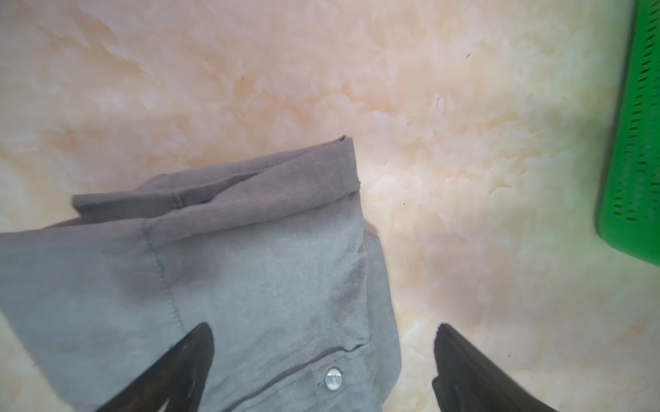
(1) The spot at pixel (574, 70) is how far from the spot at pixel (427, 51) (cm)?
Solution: 16.6
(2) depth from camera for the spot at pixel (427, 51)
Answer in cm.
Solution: 20.0
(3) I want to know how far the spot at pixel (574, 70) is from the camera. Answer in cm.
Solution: 23.2
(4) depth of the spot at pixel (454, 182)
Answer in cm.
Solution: 21.9
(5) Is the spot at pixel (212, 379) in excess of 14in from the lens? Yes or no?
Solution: No
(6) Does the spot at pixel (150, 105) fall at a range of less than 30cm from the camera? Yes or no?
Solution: Yes
